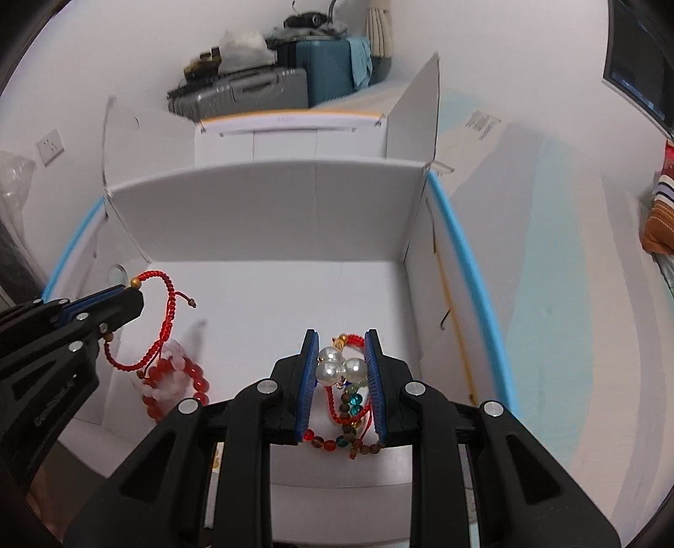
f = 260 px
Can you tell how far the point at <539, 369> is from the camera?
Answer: Approximately 0.202 m.
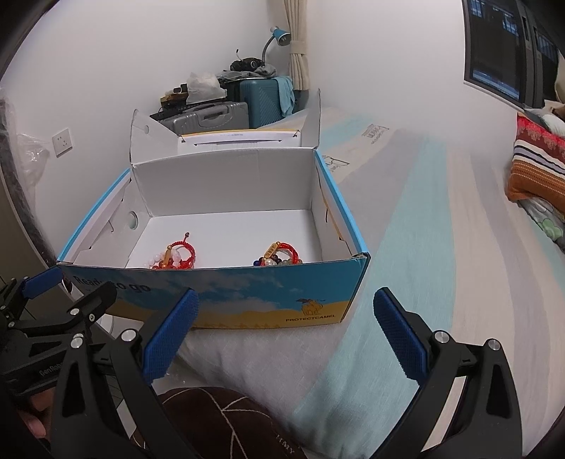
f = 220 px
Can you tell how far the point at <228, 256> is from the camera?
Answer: Approximately 0.312 m.
